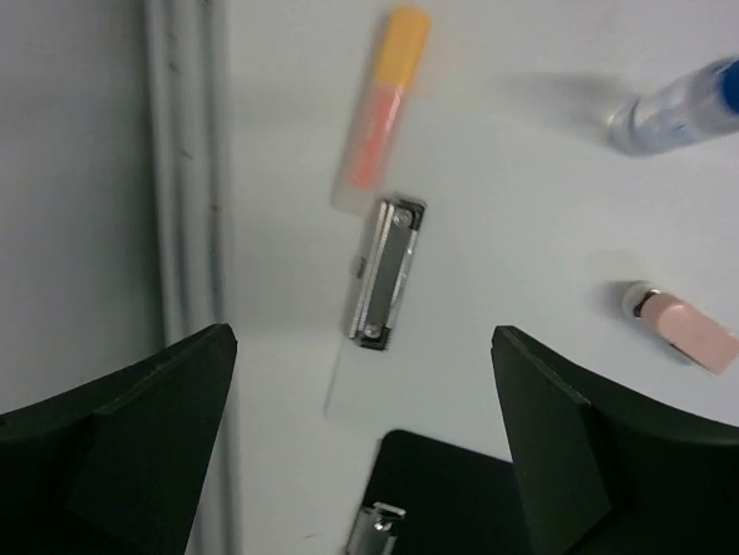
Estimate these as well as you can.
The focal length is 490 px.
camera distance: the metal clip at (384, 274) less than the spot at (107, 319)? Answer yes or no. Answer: Yes
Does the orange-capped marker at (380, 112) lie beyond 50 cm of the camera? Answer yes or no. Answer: No
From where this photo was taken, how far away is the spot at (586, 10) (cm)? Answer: 26.2 cm from the camera.
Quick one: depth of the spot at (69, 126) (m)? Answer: Roughly 0.335 m.
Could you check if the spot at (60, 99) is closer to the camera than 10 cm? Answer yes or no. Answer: No
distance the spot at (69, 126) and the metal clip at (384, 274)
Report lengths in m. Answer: Roughly 0.238 m.
